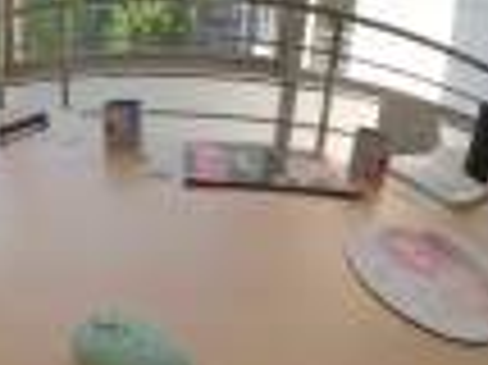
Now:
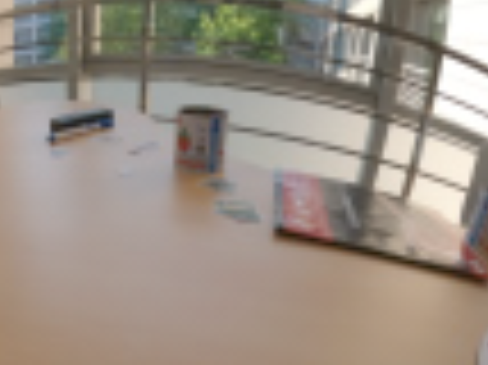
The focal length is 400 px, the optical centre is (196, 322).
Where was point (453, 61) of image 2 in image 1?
[355, 25]
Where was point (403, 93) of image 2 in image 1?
[308, 60]
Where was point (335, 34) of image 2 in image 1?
[239, 14]
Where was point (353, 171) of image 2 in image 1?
[267, 135]
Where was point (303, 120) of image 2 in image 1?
[216, 97]
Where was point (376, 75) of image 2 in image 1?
[280, 47]
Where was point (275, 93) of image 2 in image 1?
[188, 76]
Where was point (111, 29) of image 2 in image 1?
[30, 37]
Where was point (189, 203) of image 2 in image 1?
[119, 174]
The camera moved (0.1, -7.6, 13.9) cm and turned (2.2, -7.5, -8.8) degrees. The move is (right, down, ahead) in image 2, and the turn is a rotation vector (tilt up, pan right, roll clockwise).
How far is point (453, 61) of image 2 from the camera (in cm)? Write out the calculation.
Same point in image 1: (355, 25)
Lens distortion: too large to triangulate
Depth by eye: about 117.8 cm
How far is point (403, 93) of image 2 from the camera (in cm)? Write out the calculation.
Same point in image 1: (308, 60)
Lens distortion: too large to triangulate
Depth by eye: about 139.6 cm
